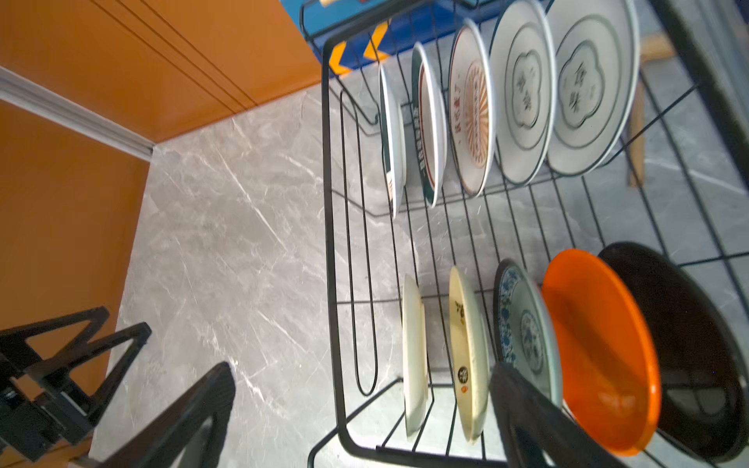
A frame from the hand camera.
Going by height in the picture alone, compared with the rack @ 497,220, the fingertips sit lower.
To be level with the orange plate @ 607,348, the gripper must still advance 9.1 cm.
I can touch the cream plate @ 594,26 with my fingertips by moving 20.7 cm right, 13.1 cm up and 21.9 cm forward.
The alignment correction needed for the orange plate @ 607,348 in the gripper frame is 20.7 cm right and 9.9 cm down.
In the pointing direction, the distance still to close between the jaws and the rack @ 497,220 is 25.8 cm.
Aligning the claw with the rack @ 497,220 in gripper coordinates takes 18.3 cm right and 6.5 cm down.
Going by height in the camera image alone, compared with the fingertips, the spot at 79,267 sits higher.
